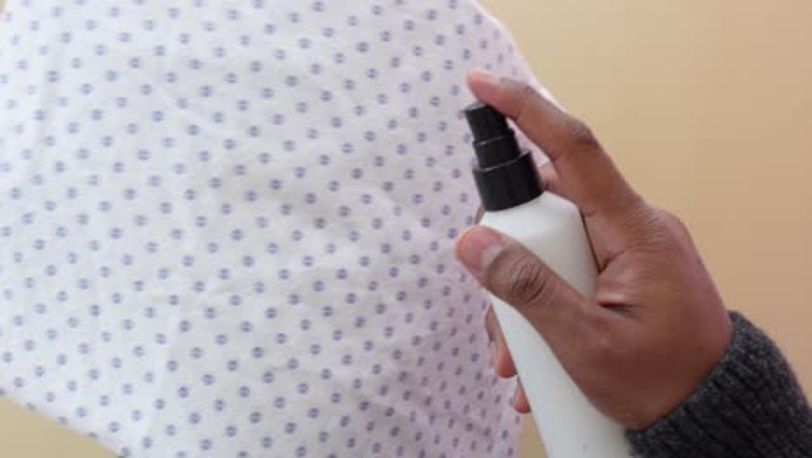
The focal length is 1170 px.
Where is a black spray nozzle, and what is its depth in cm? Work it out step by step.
Location: (500, 162)
Edge pixels: (478, 103), (517, 205)
Apparent size = sqrt((517 - 478)^2 + (205 - 103)^2) = 109 px
Actual size ≈ 4.6 cm
Depth = focal length * actual size / apparent size = 1170 * 4.6 / 109 = 49.4 cm
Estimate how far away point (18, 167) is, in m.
0.525
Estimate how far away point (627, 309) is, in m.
0.503
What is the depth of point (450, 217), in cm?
55.9
